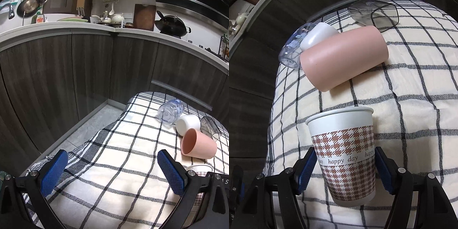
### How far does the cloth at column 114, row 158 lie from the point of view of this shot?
22 centimeters

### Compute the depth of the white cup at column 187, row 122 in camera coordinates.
26 centimeters

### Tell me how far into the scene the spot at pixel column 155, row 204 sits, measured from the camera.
14 centimeters

